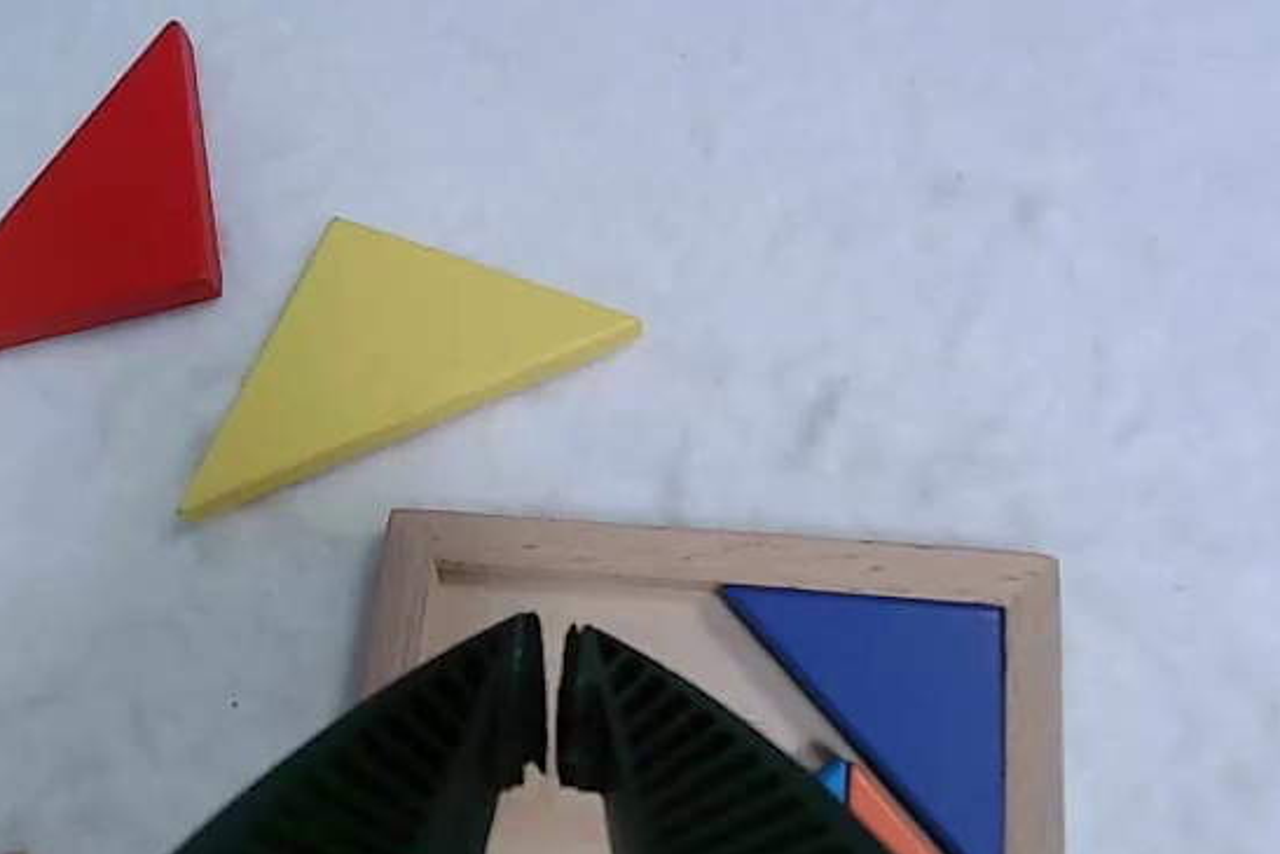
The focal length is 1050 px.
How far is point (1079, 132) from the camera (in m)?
0.213
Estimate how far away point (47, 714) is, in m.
0.196
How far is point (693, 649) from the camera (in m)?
0.189
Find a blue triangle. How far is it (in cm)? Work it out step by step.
Position in the image: (895, 684)
Edges: (857, 751), (1008, 621)
Size in pixels = sqrt((1008 - 857)**2 + (751 - 621)**2) = 199 px
Physical size ~ 3.4 cm
Depth = focal length * physical size / size in pixels = 1050 * 3.4 / 199 = 17.9 cm
